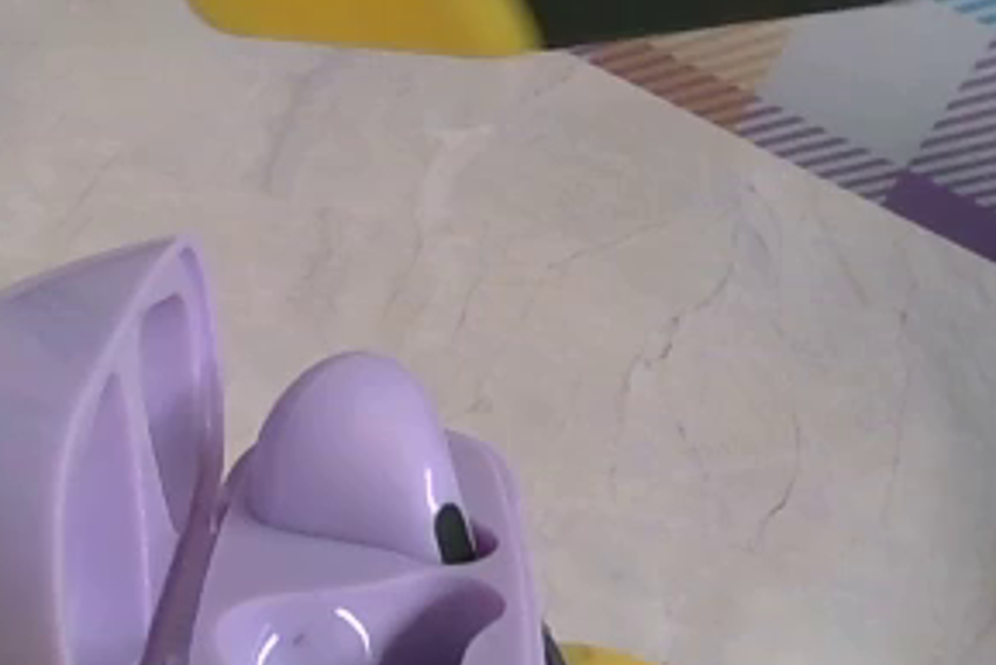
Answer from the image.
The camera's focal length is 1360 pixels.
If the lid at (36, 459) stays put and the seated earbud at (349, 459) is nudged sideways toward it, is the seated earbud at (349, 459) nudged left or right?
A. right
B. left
B. left
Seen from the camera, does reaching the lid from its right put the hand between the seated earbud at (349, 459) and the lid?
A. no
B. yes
B. yes
